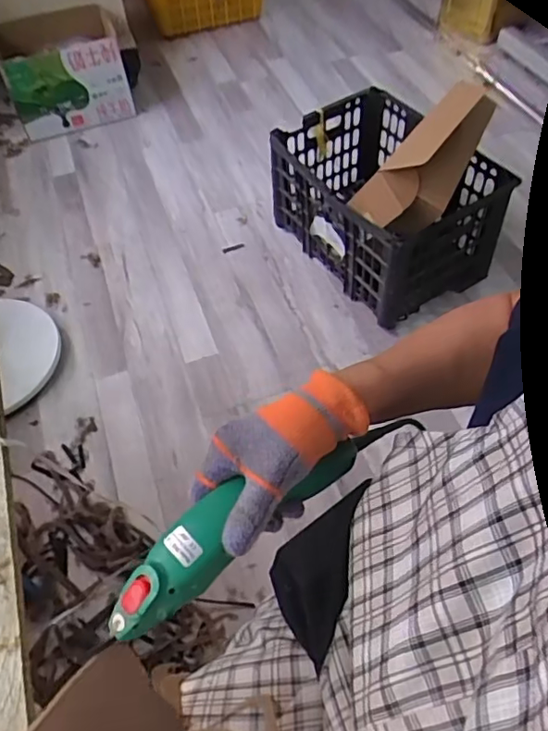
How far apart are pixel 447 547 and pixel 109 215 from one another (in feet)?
5.125

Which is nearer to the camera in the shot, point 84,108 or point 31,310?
point 31,310

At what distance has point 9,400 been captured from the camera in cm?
127.5

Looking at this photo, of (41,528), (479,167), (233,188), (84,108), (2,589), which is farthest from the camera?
(84,108)

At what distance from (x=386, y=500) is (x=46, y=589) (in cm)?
87.5

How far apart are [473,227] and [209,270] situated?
2.188 feet

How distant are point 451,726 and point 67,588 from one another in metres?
0.929

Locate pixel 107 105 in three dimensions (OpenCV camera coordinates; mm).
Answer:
(-565, -886, 1956)

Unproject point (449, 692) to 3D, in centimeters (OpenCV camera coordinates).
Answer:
(8.3, 15.5, 27.3)

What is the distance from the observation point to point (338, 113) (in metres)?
1.465

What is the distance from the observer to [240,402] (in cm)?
123.9

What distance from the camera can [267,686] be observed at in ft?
1.587

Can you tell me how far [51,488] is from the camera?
1.164m

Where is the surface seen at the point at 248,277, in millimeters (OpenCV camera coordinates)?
(-66, -228, 1482)

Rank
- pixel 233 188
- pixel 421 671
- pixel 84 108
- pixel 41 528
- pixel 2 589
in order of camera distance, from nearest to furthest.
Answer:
pixel 421 671 → pixel 2 589 → pixel 41 528 → pixel 233 188 → pixel 84 108

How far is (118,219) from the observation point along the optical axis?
5.379ft

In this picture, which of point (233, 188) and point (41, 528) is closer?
point (41, 528)

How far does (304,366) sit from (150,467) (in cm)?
40.4

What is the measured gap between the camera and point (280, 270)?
1486mm

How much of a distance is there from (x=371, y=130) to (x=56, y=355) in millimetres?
1028

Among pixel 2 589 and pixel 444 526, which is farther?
pixel 2 589

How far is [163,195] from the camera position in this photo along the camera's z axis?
5.561 ft

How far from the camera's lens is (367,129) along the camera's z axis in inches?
61.91
